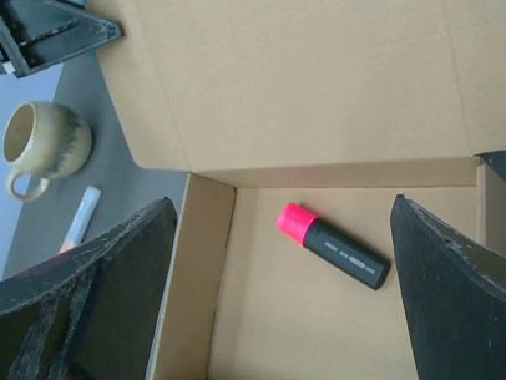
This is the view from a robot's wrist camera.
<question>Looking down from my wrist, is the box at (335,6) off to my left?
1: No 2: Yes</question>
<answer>1</answer>
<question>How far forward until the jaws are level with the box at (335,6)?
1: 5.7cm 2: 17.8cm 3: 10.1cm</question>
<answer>2</answer>
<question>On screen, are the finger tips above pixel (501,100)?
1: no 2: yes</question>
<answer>1</answer>
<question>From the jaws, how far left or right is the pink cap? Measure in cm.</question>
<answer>0.3cm right</answer>
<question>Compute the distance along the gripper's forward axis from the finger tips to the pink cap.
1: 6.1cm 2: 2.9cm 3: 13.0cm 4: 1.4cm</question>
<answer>3</answer>
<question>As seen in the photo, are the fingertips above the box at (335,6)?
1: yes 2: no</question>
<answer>2</answer>
